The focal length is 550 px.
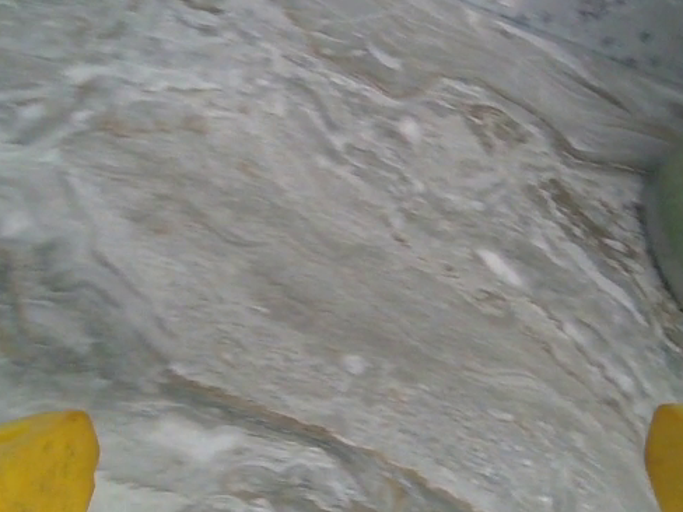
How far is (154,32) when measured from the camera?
0.352m

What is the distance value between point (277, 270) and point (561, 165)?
0.749ft

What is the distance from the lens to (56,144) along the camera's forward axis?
29.5 cm

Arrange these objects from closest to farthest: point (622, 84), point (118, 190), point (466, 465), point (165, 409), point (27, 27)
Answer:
point (165, 409) → point (466, 465) → point (118, 190) → point (27, 27) → point (622, 84)

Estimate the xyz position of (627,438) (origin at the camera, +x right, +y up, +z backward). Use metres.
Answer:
(0.155, -0.099, -0.293)

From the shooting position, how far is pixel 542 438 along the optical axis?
0.281 m

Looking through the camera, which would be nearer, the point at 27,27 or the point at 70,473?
the point at 70,473

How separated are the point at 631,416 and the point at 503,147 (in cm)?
19.1

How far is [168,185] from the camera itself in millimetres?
300

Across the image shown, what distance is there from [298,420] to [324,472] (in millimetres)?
25

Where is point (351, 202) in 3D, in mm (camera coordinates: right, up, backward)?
(6, 32, -325)

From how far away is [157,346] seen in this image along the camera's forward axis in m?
0.256

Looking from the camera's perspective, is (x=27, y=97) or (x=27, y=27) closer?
(x=27, y=97)

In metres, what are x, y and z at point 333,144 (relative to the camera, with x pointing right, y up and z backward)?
(-0.005, 0.070, -0.344)

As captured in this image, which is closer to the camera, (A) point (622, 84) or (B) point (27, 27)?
(B) point (27, 27)

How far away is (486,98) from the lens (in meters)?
0.405

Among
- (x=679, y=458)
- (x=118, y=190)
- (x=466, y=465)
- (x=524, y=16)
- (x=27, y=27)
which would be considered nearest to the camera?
(x=679, y=458)

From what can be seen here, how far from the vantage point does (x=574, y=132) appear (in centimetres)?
41.2

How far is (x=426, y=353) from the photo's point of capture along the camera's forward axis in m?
0.289

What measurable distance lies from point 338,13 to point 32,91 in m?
0.220

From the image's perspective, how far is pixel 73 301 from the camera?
0.257 m

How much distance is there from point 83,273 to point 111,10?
0.627 feet

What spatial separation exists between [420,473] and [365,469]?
2.6 cm
